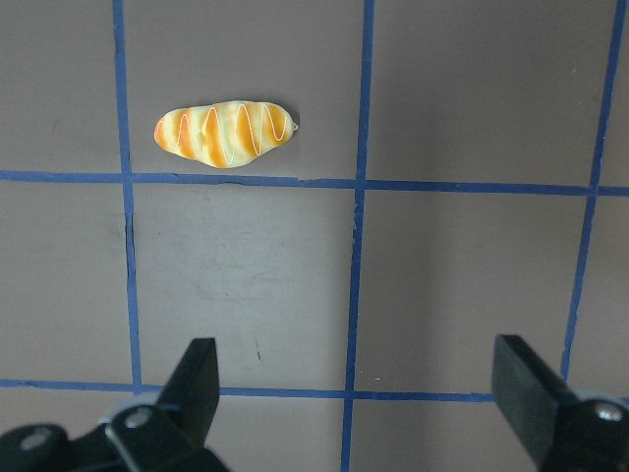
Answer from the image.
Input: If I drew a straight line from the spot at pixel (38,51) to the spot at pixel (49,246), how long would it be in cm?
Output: Roughly 20 cm.
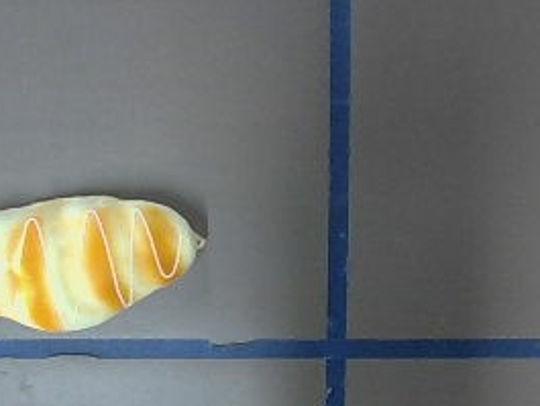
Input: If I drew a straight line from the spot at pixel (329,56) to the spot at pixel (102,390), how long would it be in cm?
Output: Roughly 20 cm.
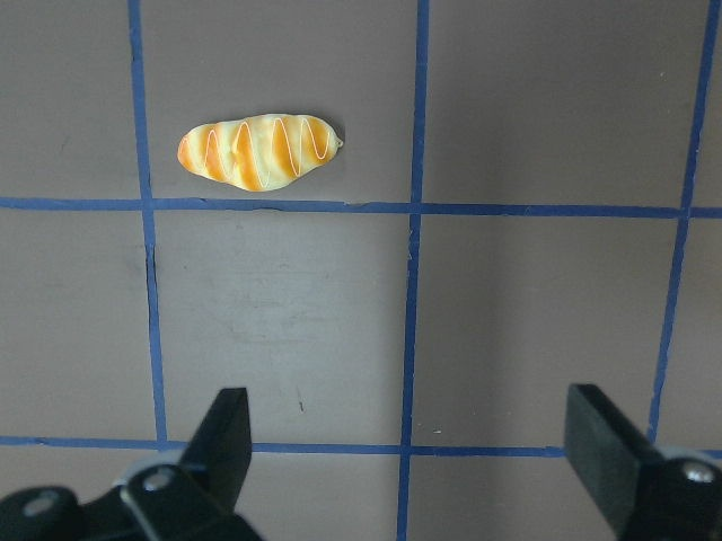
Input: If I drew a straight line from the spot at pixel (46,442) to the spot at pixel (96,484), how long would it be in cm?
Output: Roughly 6 cm.
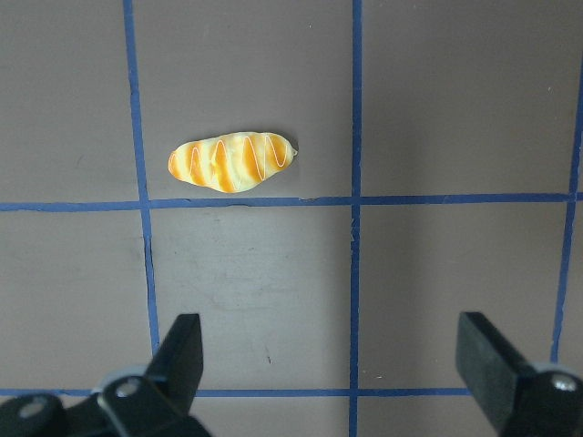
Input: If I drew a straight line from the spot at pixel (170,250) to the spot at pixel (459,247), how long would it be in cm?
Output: Roughly 33 cm.
